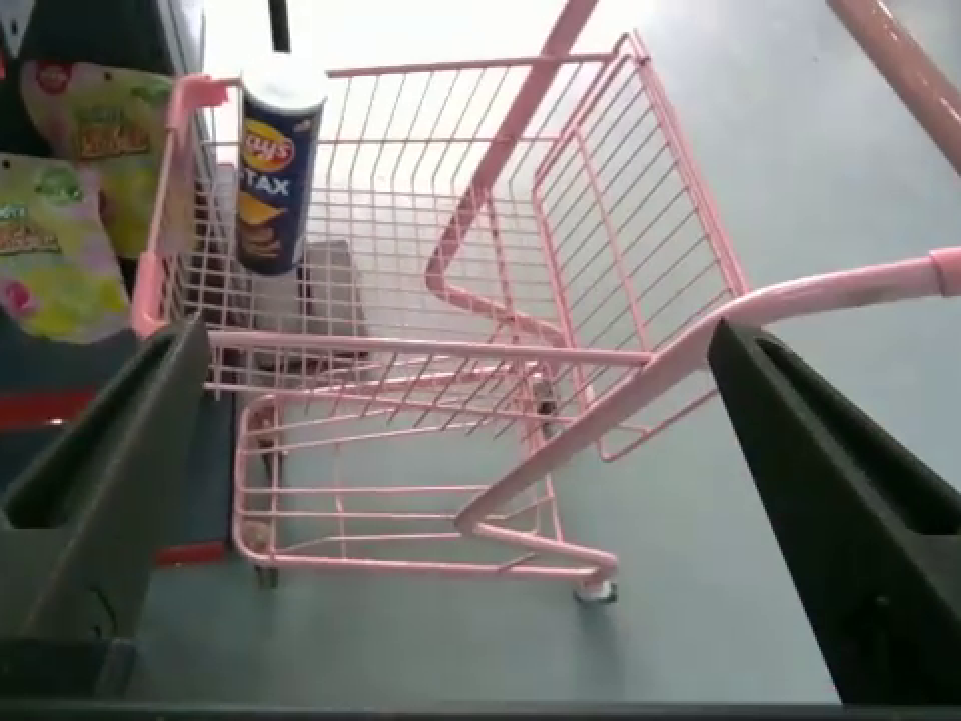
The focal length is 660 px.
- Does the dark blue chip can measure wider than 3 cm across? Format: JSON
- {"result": true}
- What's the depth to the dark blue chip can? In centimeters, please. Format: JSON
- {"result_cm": 54.3}
